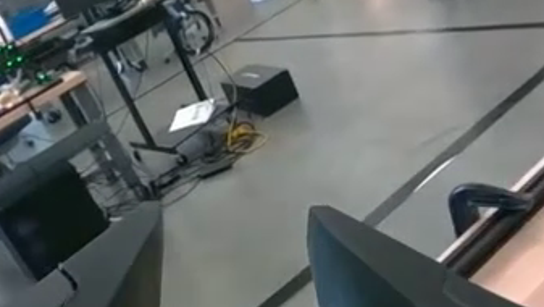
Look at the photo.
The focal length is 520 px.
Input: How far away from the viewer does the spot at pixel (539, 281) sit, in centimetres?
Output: 50.8 centimetres
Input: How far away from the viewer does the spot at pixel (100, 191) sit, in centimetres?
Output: 305.9 centimetres
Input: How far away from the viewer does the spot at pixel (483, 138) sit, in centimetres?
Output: 231.1 centimetres
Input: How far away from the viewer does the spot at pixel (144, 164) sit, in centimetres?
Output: 332.4 centimetres
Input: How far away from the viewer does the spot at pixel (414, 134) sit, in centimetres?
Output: 253.9 centimetres
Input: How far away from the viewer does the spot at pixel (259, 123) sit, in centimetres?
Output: 331.4 centimetres
